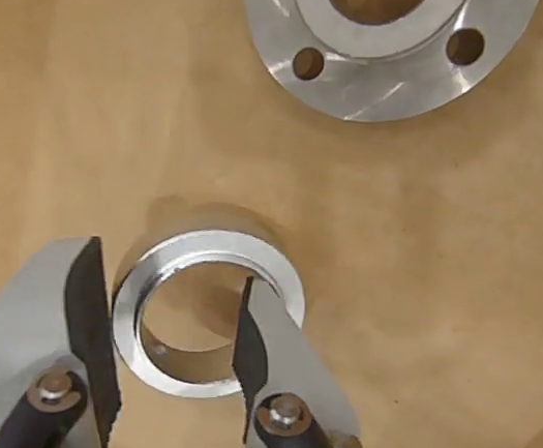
Which of the spot at pixel (x=246, y=38) and the spot at pixel (x=43, y=227) is at the greater distance from the camera? Answer in JSON.

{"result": "spot at pixel (x=43, y=227)"}

How much more distant from the viewpoint is the spot at pixel (x=121, y=76) than the spot at pixel (x=109, y=372)? Use centimetres. No need to be exact. Answer in JSON.

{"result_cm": 3}

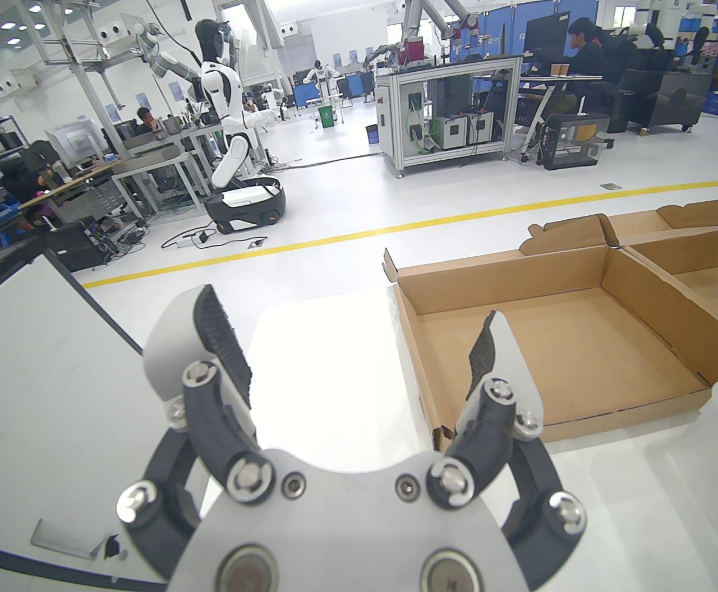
Which of the spot at pixel (x=492, y=371) and the spot at pixel (x=534, y=143) is at the greater distance from the camera? Answer in JSON.

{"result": "spot at pixel (x=534, y=143)"}

How much more distant from the viewpoint is the spot at pixel (x=157, y=175) than the spot at pixel (x=383, y=480)? Use centimetres. No need to be exact. Answer in JSON.

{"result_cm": 328}

